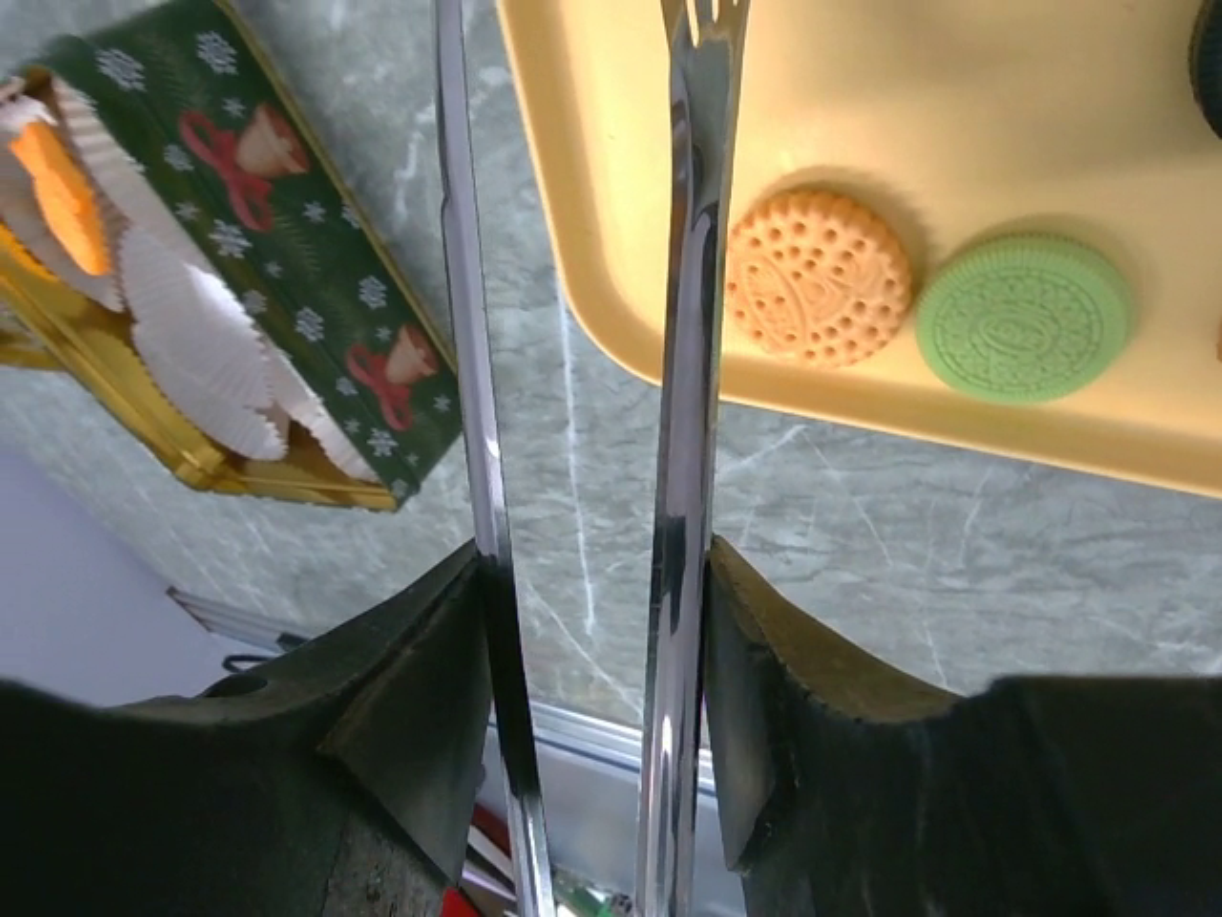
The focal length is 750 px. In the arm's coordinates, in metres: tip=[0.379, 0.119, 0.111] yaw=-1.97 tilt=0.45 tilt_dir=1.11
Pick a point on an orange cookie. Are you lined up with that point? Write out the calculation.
Orange cookie: at (816, 268)
Spot straight below the gripper: (744, 314)
Offset right in the image ≈ 0.016 m
Offset up in the image ≈ 0.019 m
Image right, in the arm's axes = (cos(yaw), sin(yaw)) = (cos(-1.97), sin(-1.97)) = (-0.389, -0.921)
Image up, in the arm's axes = (-sin(yaw), cos(yaw)) = (0.921, -0.389)
Move = offset right * image right + offset up * image up = 0.016 * (-0.389, -0.921) + 0.019 * (0.921, -0.389) = (0.011, -0.022) m
Target = tip + move = (0.379, 0.119) + (0.011, -0.022) = (0.390, 0.097) m
Length of the move = sqrt(0.011^2 + (-0.022)^2) = 0.025 m
Lined up (within 0.02 m)? 0.025 >= 0.02, so no
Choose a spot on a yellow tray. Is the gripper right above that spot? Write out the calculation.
Yellow tray: at (978, 119)
Spot straight below the gripper: (744, 314)
Offset right in the image ≈ 0.041 m
Offset up in the image ≈ 0.055 m
Image right, in the arm's axes = (cos(yaw), sin(yaw)) = (cos(-1.97), sin(-1.97)) = (-0.389, -0.921)
Image up, in the arm's axes = (-sin(yaw), cos(yaw)) = (0.921, -0.389)
Move = offset right * image right + offset up * image up = 0.041 * (-0.389, -0.921) + 0.055 * (0.921, -0.389) = (0.035, -0.059) m
Target = tip + move = (0.379, 0.119) + (0.035, -0.059) = (0.414, 0.060) m
Length of the move = sqrt(0.035^2 + (-0.059)^2) = 0.069 m
Lined up (within 0.02 m)? 0.069 >= 0.02, so no
